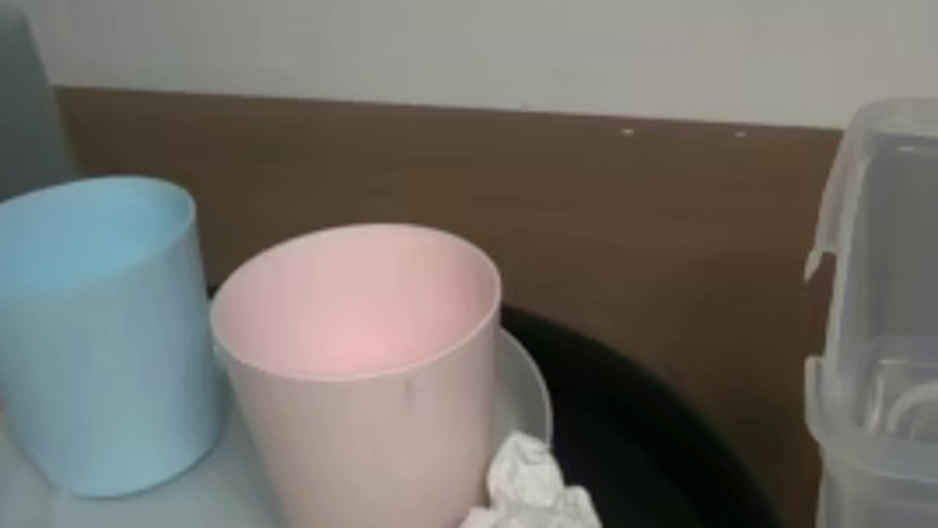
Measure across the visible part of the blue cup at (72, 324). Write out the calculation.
Actual size: about 9.8 cm
Endpoints: (51, 189), (99, 493)
Size in the image = sqrt((99 - 51)^2 + (493 - 189)^2) = 308 px
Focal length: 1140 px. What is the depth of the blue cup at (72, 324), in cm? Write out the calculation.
Depth = focal length * actual size / size in the image = 1140 * 9.8 / 308 = 36.3 cm
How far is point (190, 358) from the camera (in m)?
0.35
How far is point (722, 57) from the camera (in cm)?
61.9
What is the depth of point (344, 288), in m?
0.33
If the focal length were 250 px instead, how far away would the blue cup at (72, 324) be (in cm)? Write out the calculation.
Depth = focal length * actual size / size in the image = 250 * 9.8 / 308 = 8.0 cm
